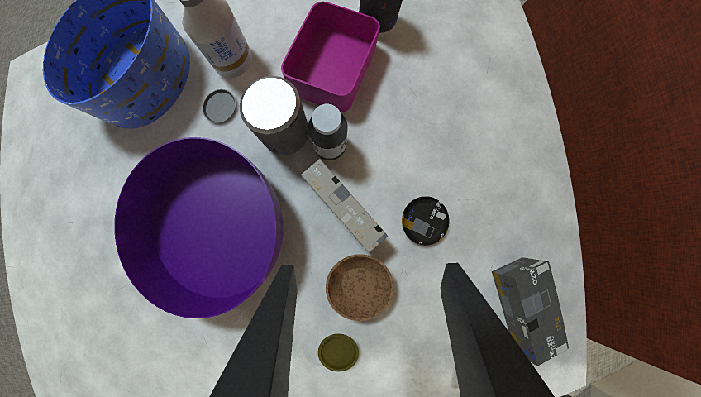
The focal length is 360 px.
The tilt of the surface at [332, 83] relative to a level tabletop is 0 deg.
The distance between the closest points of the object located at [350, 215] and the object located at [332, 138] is 1.1 cm.
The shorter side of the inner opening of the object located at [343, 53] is 9.1 cm.
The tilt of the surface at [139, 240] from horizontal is 85 deg.
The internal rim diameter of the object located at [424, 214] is 6.2 cm.
